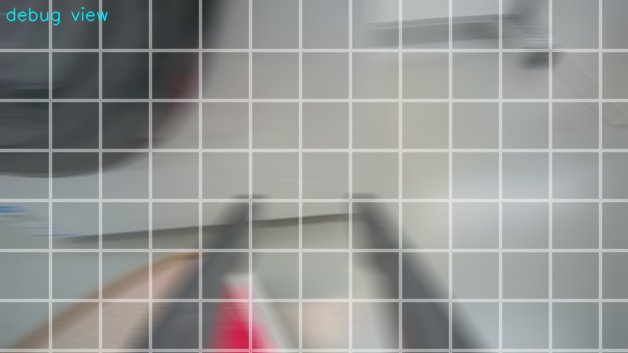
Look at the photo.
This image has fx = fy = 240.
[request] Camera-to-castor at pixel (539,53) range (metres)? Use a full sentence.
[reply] Seen from the camera, the castor at pixel (539,53) lies at a depth of 0.641 m.
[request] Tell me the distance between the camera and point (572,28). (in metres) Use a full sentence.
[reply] The picture puts point (572,28) at a depth of 0.768 m.
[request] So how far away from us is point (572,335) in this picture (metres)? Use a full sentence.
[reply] The distance between the camera and point (572,335) comes out to 0.298 m.
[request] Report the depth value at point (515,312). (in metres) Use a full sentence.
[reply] The distance between the lens and point (515,312) is 0.327 m.
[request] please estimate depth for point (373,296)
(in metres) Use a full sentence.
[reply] In this image, the depth of point (373,296) is roughly 0.364 m.
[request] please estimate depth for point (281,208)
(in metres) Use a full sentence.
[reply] Along the camera's viewing axis, point (281,208) is 0.403 m out.
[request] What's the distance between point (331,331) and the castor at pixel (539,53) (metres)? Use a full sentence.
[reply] The actual distance between point (331,331) and the castor at pixel (539,53) is close to 0.905 m.
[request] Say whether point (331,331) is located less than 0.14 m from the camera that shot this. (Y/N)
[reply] N
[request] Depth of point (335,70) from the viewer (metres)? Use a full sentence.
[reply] Looking through the camera, point (335,70) is about 0.224 m away.
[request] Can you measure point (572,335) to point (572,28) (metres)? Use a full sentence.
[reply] The straight-line distance between point (572,335) and point (572,28) is 1.063 m.
